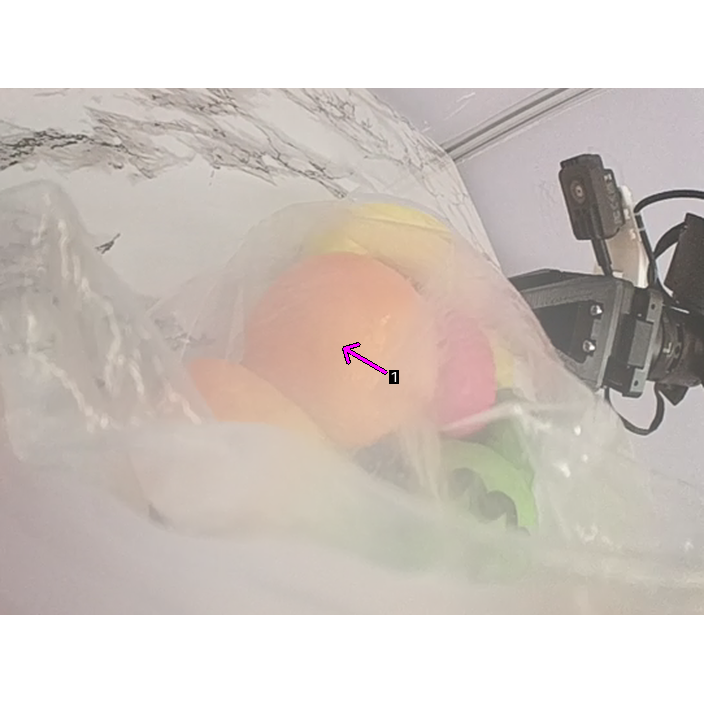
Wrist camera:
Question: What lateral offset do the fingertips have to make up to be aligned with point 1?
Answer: right: 7 mm

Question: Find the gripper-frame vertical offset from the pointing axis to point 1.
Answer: up: 34 mm

